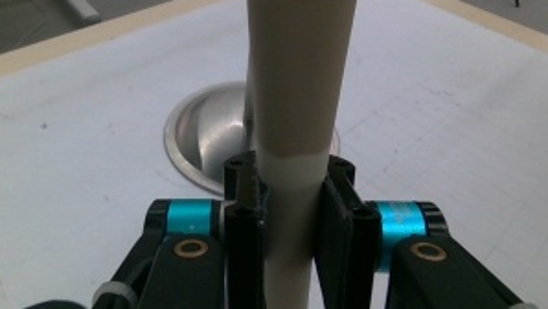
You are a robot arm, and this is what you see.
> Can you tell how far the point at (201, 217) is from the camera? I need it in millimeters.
80 mm
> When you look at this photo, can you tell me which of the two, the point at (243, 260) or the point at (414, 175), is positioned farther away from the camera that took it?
the point at (414, 175)
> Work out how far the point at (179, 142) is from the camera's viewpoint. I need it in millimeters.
324 mm
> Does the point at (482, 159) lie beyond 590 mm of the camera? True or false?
false
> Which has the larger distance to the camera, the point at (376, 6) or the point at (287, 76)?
the point at (376, 6)
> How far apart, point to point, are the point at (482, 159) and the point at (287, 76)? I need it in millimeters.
340 mm
